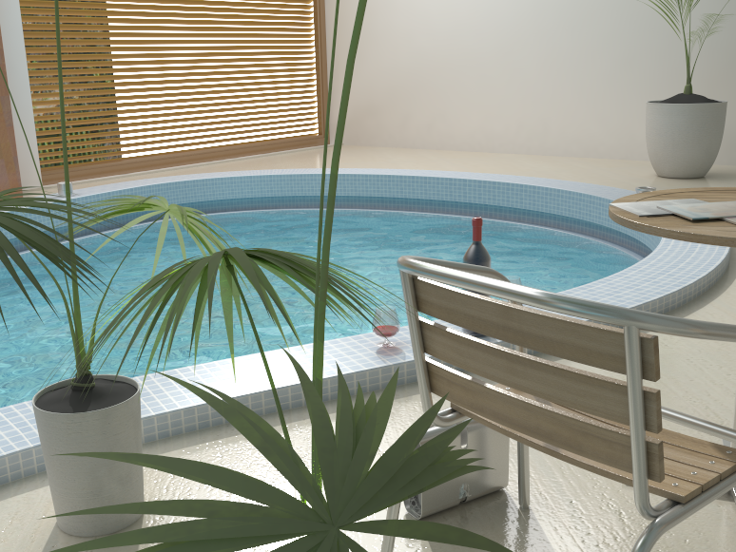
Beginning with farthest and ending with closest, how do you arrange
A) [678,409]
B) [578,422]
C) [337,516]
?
[678,409], [578,422], [337,516]

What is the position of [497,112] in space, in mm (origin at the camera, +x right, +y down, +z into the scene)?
(1454, -1832, 9489)

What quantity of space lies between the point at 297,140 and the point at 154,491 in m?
8.71

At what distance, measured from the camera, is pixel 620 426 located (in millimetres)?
1690

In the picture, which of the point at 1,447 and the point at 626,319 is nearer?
the point at 626,319

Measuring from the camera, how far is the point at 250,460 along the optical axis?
2.36 meters

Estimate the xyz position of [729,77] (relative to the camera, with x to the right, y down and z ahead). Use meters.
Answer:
(3.38, -1.85, 7.92)

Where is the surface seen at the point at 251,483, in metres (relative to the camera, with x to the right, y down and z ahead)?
(-0.10, 0.17, 0.70)

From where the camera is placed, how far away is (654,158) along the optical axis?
7.38 metres

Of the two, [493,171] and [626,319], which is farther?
[493,171]

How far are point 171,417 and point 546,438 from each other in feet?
4.51

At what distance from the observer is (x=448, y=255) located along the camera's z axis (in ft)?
19.3

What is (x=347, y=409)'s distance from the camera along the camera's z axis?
0.79 meters

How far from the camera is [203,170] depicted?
874 cm

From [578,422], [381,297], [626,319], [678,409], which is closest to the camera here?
[626,319]

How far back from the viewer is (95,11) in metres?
8.38

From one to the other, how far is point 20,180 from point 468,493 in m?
6.18

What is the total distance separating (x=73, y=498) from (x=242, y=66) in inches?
341

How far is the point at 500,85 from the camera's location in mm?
9397

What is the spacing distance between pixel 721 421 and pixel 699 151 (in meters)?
5.15

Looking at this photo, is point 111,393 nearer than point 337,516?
No

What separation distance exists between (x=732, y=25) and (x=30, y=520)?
769 centimetres

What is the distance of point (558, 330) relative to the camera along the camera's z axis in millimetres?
1358
